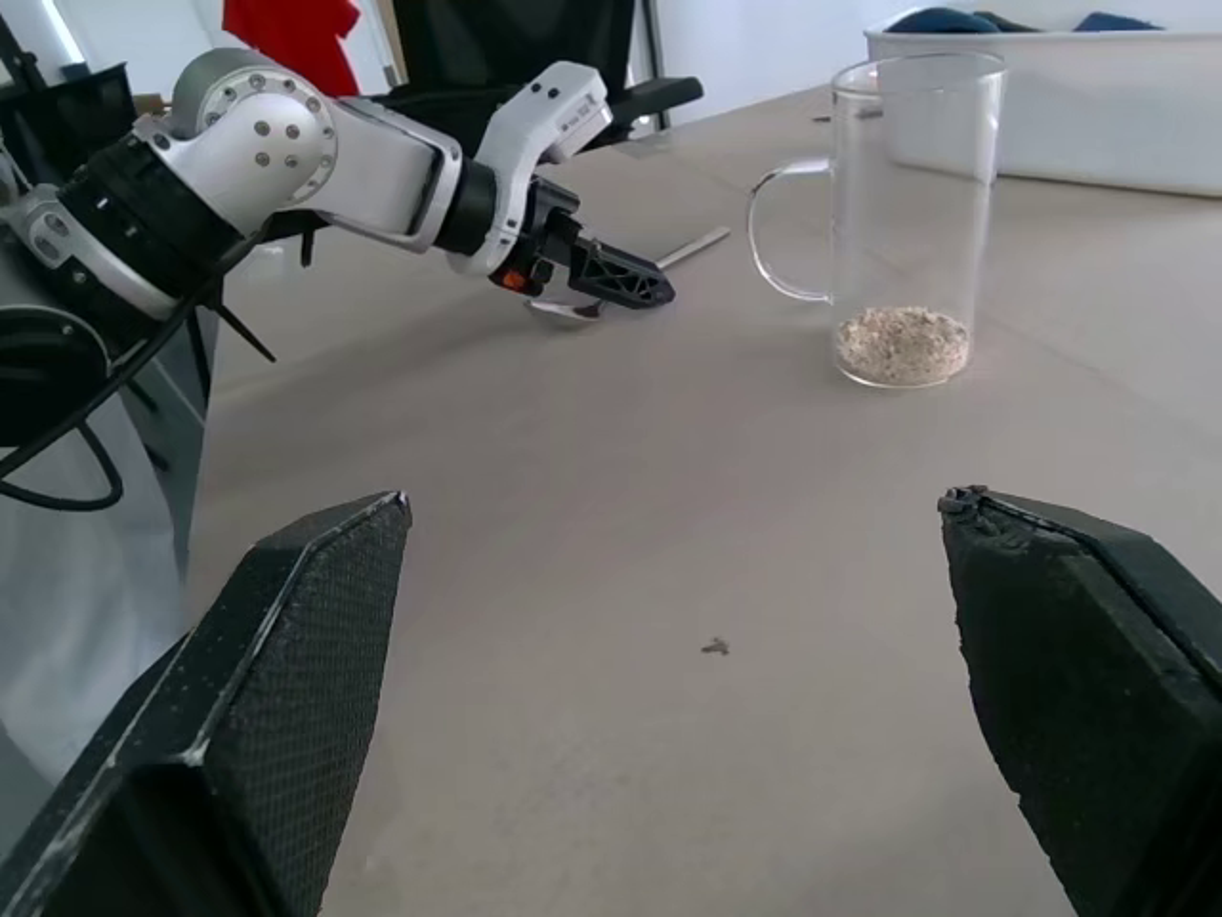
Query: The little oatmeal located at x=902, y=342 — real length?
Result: 2.0 inches
